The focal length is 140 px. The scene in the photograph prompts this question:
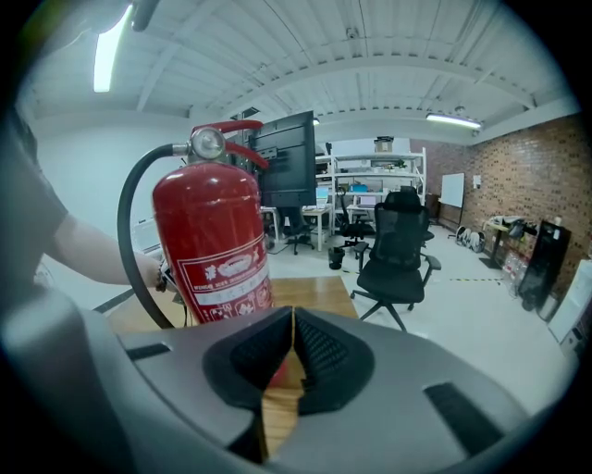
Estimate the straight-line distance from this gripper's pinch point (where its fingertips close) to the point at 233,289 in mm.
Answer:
60

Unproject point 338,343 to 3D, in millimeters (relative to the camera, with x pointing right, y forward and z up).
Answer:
(23, 60, -57)

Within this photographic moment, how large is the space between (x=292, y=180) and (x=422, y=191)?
311.2 cm

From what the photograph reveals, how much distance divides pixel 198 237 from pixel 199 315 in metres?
0.093

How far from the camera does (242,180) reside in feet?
0.424

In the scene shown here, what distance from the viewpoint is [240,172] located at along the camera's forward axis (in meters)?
0.132

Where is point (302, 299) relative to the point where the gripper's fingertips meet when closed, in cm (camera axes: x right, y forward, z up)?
(3.7, 36.5, -17.9)

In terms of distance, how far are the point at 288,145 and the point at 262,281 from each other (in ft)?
3.358

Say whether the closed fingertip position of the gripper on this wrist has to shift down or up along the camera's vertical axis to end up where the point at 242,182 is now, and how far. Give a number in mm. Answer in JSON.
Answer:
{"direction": "up", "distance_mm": 104}

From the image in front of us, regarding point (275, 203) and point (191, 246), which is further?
point (275, 203)

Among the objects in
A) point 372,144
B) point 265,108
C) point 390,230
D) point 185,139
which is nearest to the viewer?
point 390,230

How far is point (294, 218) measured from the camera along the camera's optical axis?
230.2 cm

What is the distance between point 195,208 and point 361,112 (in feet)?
12.351

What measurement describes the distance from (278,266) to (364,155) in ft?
9.434

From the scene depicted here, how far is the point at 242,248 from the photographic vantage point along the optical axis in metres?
0.133

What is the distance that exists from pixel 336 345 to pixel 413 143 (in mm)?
4338

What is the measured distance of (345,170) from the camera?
313.0cm

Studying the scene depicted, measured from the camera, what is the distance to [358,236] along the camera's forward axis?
217.4 centimetres

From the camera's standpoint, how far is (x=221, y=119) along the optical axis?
211.6cm

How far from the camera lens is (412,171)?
235.7 cm

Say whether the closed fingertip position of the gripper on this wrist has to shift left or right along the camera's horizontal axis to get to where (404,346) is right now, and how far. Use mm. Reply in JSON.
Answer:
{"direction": "right", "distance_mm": 57}

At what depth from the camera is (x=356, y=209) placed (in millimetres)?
2666

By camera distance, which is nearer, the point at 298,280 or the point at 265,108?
the point at 298,280

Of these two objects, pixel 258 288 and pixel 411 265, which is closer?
pixel 258 288

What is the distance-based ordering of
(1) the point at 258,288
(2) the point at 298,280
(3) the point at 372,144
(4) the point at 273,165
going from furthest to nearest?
(3) the point at 372,144 → (4) the point at 273,165 → (2) the point at 298,280 → (1) the point at 258,288

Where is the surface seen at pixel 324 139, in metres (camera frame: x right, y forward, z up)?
(0.749, 3.083, 2.407)

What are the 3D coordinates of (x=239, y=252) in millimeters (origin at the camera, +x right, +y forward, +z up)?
(-54, 130, -17)
